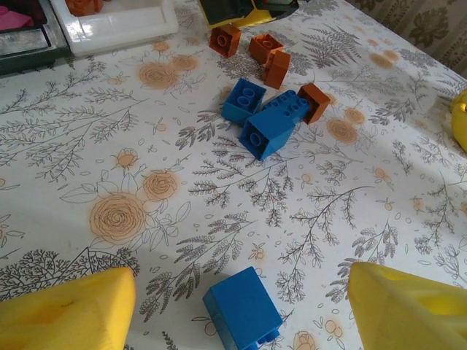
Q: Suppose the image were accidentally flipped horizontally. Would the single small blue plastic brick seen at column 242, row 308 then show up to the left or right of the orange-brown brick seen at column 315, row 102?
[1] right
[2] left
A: 1
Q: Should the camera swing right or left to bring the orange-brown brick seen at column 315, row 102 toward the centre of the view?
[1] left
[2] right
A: 2
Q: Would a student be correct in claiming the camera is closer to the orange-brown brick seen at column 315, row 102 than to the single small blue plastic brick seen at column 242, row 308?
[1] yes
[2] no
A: 2
